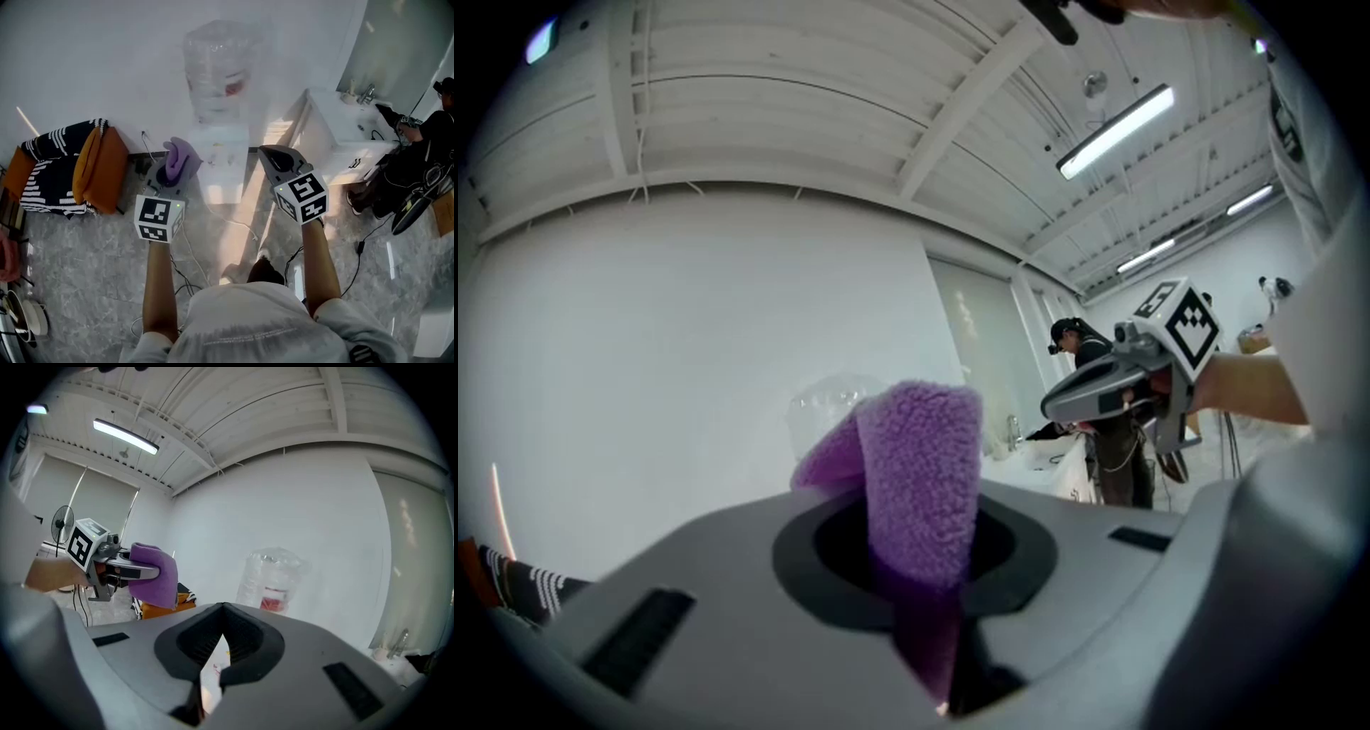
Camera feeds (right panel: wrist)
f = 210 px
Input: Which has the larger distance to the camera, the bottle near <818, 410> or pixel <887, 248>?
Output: pixel <887, 248>
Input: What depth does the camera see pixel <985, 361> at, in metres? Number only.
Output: 1.755
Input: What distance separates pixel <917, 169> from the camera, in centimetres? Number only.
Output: 115.5
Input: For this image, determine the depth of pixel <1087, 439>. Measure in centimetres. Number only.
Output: 108.0
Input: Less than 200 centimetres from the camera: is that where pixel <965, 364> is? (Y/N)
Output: Y.
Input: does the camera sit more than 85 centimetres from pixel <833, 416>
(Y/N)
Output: N.
